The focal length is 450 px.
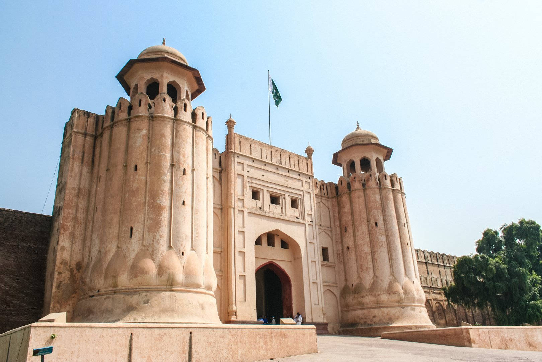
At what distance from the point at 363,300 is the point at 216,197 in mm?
8771

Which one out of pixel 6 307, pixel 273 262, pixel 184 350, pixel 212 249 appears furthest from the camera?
pixel 273 262

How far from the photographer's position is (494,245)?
29.9 m

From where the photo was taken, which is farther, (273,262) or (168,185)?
(273,262)

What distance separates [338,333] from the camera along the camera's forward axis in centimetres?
2219

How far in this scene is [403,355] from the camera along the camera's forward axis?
12.3 meters

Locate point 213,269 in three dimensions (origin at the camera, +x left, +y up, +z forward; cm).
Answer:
(200, -305, 1565)

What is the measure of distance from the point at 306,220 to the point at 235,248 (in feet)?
16.5

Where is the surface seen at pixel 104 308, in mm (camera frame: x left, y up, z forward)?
(4888, -3740, 13367)

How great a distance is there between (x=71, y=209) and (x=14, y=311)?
11.9ft

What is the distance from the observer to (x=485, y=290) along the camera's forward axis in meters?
25.9

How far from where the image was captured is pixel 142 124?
16.0 m

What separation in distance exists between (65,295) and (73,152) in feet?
16.8

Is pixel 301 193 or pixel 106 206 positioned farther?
pixel 301 193

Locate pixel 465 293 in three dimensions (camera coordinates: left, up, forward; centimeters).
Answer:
(-1132, -654, 2642)

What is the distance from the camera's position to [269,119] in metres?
25.1

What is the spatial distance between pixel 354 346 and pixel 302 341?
350 centimetres

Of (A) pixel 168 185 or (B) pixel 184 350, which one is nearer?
(B) pixel 184 350

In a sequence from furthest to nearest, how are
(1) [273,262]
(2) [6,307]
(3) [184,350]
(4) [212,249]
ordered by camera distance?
(1) [273,262] → (4) [212,249] → (2) [6,307] → (3) [184,350]

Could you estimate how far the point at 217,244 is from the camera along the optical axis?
18.8 metres

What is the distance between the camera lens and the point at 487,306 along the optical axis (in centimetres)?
2714

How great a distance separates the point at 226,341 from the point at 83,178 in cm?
901

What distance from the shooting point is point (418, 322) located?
70.0ft
